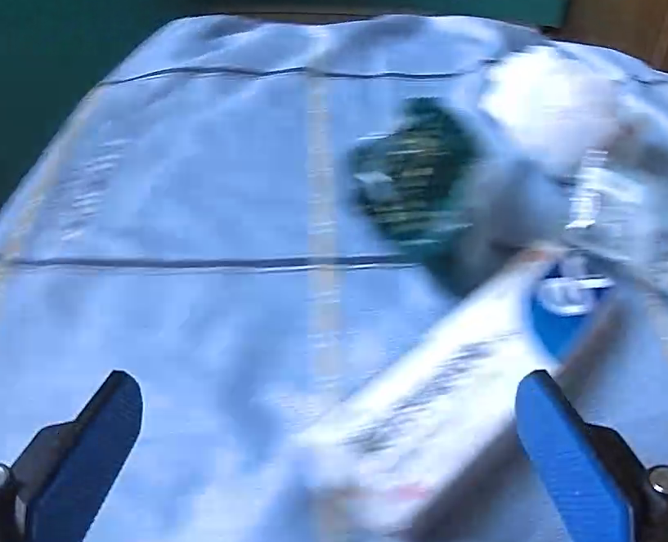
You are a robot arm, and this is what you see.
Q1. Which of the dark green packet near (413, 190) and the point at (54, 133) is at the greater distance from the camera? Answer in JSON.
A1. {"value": "point at (54, 133)"}

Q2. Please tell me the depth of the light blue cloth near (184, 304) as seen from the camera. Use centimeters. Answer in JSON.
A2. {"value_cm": 20.6}

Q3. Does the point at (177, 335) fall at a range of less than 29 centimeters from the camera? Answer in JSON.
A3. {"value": true}

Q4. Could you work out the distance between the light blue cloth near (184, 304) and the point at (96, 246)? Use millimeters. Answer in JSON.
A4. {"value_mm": 60}

